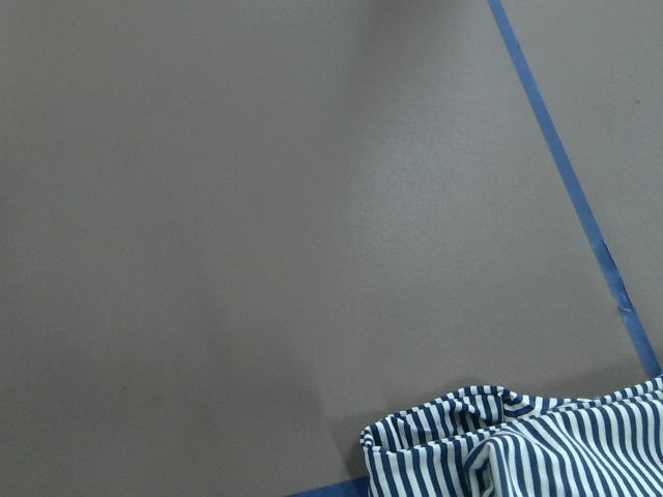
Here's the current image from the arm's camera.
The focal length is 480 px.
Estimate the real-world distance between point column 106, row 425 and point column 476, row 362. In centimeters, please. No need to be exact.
about 18 centimeters
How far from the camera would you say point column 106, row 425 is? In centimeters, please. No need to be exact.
about 22 centimeters
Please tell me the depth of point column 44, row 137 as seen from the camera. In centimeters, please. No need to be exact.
about 26 centimeters
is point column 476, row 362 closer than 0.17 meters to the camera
no
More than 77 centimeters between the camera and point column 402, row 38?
no
